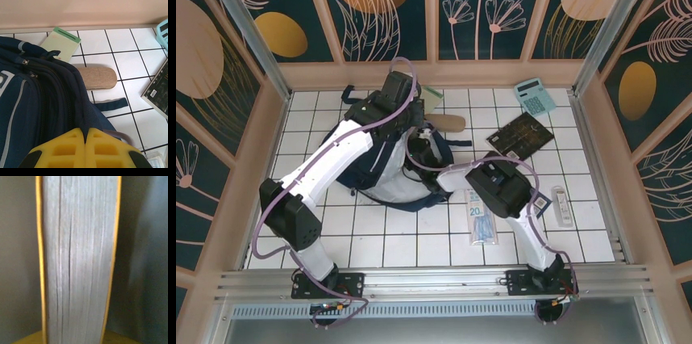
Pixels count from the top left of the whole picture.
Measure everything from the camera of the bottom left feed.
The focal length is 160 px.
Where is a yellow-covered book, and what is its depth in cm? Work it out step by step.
Location: (78, 256)
Edge pixels: (40, 272), (112, 272)
Span in pixels = 112 - 40 = 72 px
Physical span ≈ 2.1 cm
Depth = focal length · physical span / span in pixels = 160 · 2.1 / 72 = 4.7 cm
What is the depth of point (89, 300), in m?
0.047
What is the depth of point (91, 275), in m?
0.045
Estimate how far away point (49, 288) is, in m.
0.046
